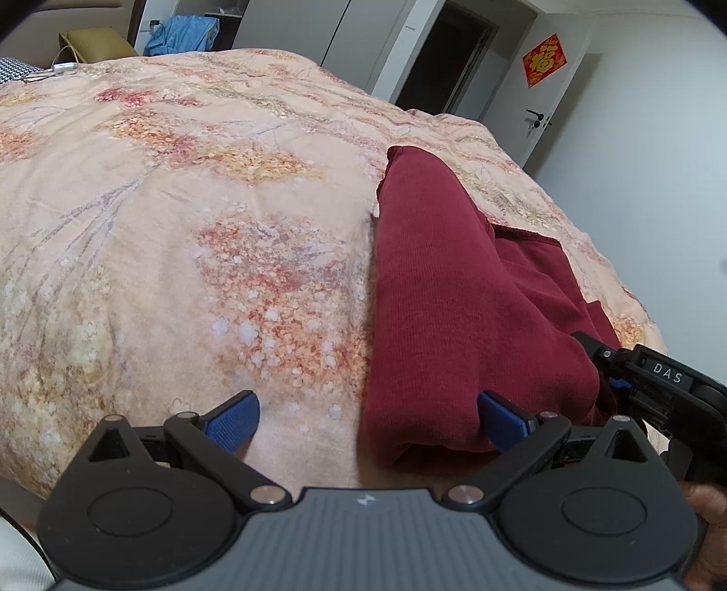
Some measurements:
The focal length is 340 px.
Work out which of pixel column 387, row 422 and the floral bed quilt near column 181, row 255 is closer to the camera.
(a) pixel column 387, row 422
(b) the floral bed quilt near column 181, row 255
(a) pixel column 387, row 422
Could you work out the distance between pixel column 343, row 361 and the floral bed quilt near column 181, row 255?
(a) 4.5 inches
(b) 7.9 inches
(a) 4.5 inches
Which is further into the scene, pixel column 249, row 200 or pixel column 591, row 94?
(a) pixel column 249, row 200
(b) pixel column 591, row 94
(b) pixel column 591, row 94
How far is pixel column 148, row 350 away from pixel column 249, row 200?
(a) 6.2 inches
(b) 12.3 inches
(a) 6.2 inches
